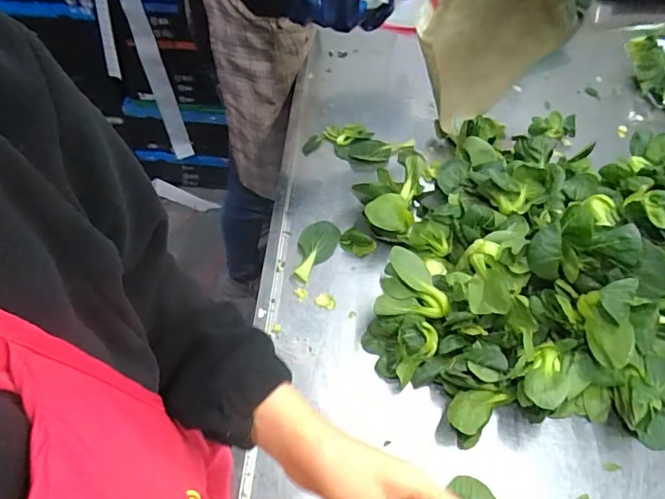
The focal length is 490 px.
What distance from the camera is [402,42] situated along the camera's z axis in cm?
103.5

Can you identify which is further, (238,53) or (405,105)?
(405,105)

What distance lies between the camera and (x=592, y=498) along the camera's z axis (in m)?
0.556

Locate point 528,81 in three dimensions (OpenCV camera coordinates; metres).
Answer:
(0.435, -0.373, 1.104)

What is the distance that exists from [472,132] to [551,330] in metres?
0.351

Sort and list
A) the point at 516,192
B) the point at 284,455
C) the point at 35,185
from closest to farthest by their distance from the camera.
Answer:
the point at 35,185 < the point at 284,455 < the point at 516,192

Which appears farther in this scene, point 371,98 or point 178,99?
point 178,99

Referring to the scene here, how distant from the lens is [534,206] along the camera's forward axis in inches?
28.49

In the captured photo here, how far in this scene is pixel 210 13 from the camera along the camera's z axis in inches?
34.28

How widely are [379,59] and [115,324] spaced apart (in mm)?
977

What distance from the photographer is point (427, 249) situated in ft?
2.384

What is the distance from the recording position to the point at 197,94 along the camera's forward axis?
153.2cm

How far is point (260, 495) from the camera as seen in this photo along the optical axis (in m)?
0.531

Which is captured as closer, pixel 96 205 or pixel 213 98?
pixel 96 205

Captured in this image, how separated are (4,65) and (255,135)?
2.946ft

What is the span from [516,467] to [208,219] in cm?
146.9

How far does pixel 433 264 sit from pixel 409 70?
623 millimetres

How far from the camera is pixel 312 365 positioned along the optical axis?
0.631 metres

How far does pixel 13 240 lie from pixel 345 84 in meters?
1.086

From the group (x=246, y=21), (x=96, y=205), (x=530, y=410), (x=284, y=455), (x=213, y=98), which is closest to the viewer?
(x=96, y=205)

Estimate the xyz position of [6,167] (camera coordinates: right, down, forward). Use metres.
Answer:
(-0.132, -0.033, 0.194)

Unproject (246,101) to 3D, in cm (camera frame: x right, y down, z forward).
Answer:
(-17.7, -30.4, 99.8)

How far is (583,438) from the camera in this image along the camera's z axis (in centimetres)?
59.3
